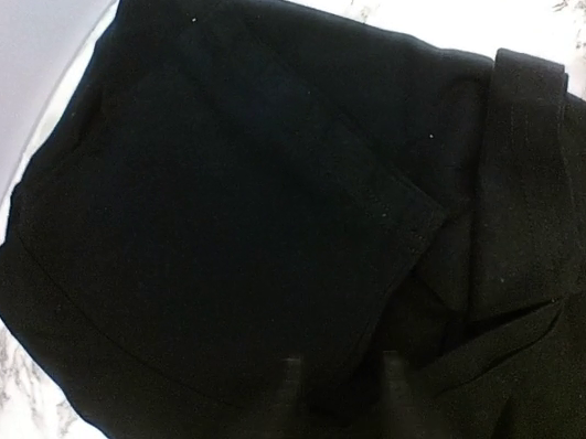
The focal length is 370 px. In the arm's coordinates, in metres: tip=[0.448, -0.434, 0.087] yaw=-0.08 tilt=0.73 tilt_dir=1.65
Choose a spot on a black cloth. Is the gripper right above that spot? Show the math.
Black cloth: pixel (257, 218)
Spot straight below the gripper: (364, 345)
Offset right in the picture: about -0.052 m
Offset up in the picture: about 0.058 m
Picture right, in the arm's axes = (cos(yaw), sin(yaw)) = (cos(-0.08), sin(-0.08)) = (0.997, -0.080)
Picture up, in the arm's axes = (-sin(yaw), cos(yaw)) = (0.080, 0.997)
Move = offset right * picture right + offset up * picture up = -0.052 * (0.997, -0.080) + 0.058 * (0.080, 0.997) = (-0.047, 0.062) m
New position = tip + move = (0.448, -0.434) + (-0.047, 0.062) = (0.401, -0.372) m
Length of the move = sqrt((-0.047)^2 + 0.062^2) = 0.078 m
Lined up (within 0.02 m)? 0.078 >= 0.02, so no
